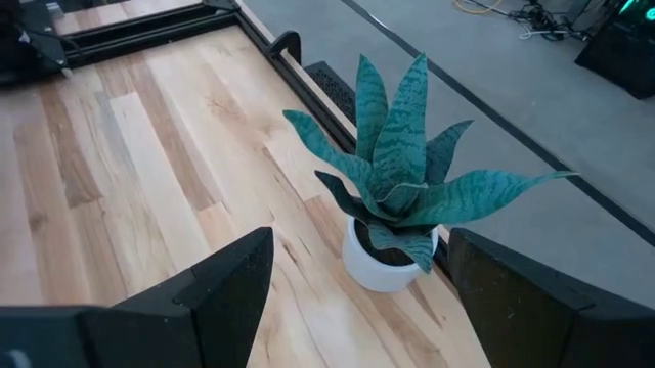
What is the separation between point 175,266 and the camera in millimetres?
385

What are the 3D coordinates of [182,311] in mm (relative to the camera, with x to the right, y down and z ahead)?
(-25, 22, 56)

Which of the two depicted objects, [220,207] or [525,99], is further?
[525,99]

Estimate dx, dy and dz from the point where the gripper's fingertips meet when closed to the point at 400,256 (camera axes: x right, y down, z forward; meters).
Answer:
(0.059, 0.053, 0.224)

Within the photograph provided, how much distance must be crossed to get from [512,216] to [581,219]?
1.045 ft

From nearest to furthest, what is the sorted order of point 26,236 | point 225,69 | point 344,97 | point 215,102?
point 26,236 < point 215,102 < point 225,69 < point 344,97

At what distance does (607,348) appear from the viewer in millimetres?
51

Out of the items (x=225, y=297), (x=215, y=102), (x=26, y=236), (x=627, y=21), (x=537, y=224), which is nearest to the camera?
(x=225, y=297)

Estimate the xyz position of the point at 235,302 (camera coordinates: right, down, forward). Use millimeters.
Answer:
(-22, 27, 75)

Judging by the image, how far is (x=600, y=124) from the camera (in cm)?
179.5

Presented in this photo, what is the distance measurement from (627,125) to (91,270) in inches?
95.35

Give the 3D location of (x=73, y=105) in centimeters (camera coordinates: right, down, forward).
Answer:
(-40.6, -12.5, 51.2)

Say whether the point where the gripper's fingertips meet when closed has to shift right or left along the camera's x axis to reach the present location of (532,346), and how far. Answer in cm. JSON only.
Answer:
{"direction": "right", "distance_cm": 3.1}

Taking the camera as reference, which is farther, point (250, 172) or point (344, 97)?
point (344, 97)

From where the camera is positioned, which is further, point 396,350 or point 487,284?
point 396,350

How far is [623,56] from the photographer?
1930mm

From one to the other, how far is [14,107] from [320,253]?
523 mm

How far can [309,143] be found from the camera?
233 millimetres

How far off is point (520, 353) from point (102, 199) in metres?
0.491

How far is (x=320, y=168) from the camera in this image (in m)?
0.478

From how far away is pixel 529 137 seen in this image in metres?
1.700

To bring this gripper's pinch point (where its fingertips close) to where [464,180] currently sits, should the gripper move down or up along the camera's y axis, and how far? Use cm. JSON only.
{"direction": "up", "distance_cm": 2.2}

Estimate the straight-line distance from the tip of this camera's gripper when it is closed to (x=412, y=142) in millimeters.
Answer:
208

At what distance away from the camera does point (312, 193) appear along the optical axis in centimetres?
45.3

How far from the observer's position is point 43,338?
0.115 feet

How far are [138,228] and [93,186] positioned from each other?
0.097m

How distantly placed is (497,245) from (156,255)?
0.400 metres
